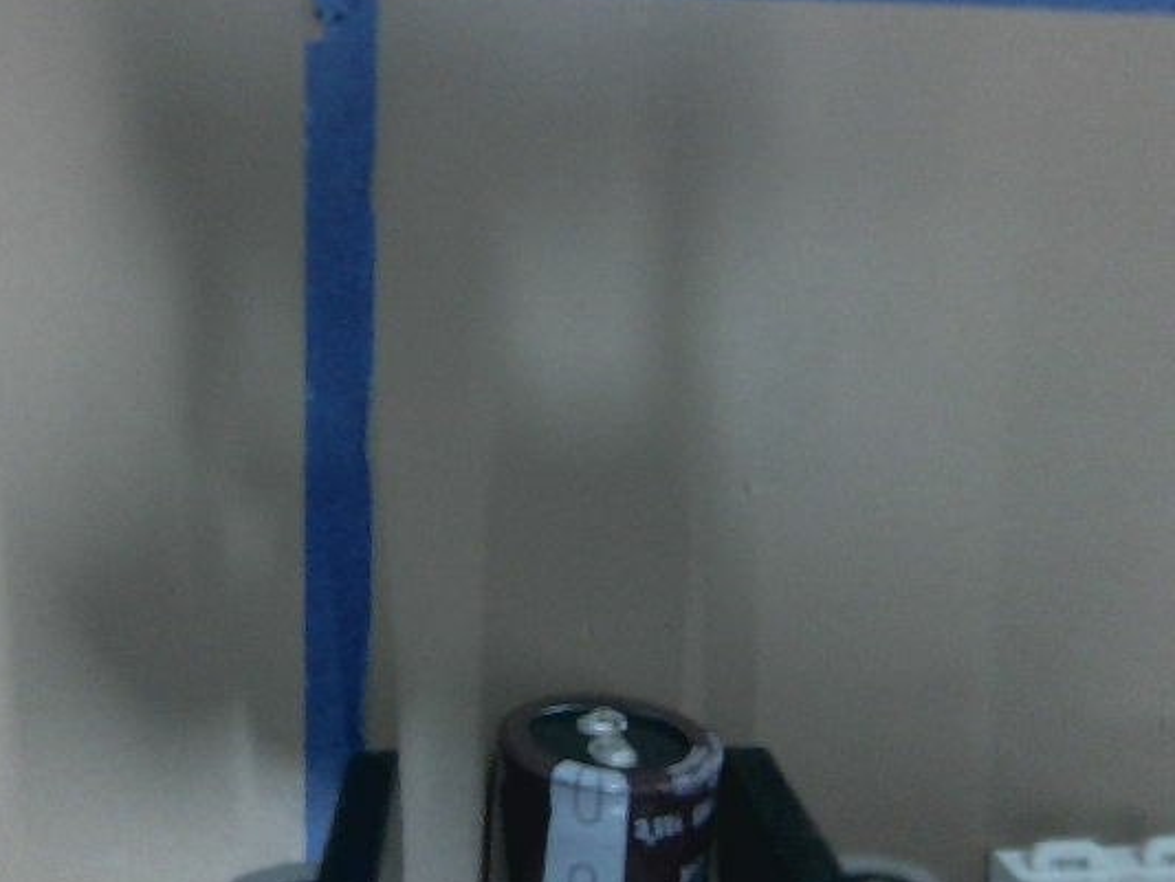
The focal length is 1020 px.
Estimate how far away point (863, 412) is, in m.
0.148
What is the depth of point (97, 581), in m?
0.147
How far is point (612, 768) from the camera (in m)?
0.126
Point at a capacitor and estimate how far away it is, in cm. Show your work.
Location: (606, 779)
Endpoints: (490, 826), (709, 842)
Size in the image = sqrt((709 - 490)**2 + (842 - 826)**2) = 220 px
Real size ~ 2.8 cm
Depth = focal length * real size / size in the image = 1020 * 2.8 / 220 = 13.0 cm
